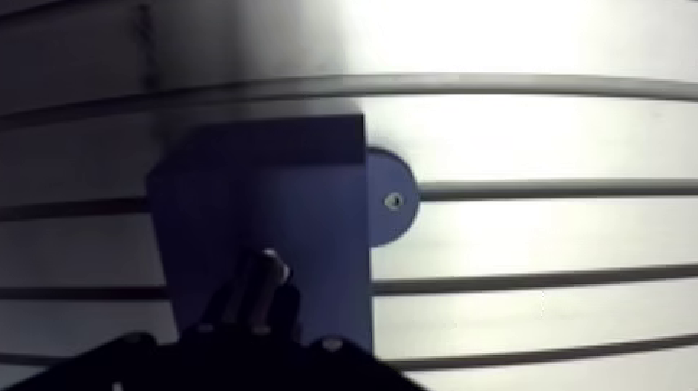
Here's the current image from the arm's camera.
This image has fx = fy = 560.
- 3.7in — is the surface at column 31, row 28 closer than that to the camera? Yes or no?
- No
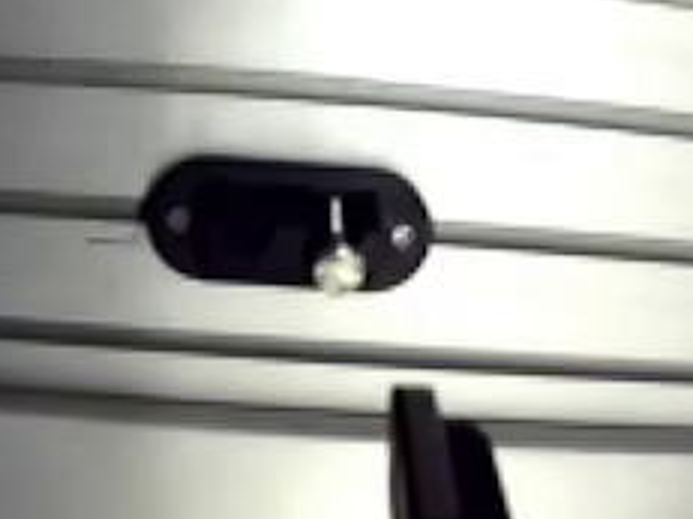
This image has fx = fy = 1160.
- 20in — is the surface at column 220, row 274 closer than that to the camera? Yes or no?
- Yes
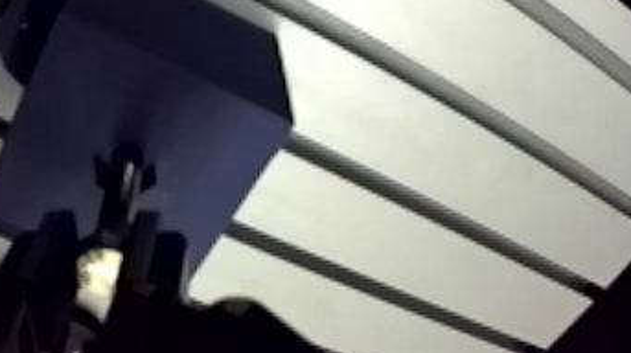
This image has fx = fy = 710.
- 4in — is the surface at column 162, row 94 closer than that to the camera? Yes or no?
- No
